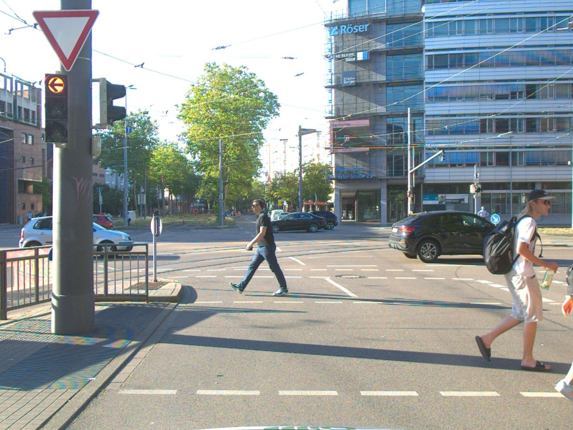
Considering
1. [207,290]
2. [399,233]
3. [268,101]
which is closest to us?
[207,290]

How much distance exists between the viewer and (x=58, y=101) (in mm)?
7013

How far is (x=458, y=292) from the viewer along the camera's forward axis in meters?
11.6

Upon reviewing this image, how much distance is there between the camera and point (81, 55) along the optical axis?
7253 millimetres

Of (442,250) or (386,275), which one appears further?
(442,250)

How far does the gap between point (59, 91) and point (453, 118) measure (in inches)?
2257

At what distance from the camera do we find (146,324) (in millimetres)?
7933

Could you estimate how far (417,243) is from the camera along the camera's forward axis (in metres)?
18.0

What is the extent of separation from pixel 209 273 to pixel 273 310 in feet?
19.9

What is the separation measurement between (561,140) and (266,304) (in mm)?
57592

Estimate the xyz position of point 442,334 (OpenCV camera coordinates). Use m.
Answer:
(2.01, 1.46, 7.47)

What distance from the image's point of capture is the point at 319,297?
10.7 metres

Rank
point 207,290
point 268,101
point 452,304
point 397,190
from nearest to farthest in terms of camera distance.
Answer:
1. point 452,304
2. point 207,290
3. point 397,190
4. point 268,101

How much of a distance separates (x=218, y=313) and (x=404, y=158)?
56.0 metres

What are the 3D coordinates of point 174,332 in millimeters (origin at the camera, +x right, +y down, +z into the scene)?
(-1471, 1471, 7584)

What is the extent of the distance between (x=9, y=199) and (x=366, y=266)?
2902 inches

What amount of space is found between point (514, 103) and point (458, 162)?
314 inches

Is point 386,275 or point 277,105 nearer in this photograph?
point 386,275

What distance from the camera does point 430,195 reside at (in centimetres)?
6289

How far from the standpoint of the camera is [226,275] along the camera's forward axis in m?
14.4

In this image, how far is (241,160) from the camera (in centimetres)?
7637

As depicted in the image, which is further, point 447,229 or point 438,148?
point 438,148

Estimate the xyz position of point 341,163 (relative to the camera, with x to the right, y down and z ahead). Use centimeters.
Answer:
(612, -549, 6473)
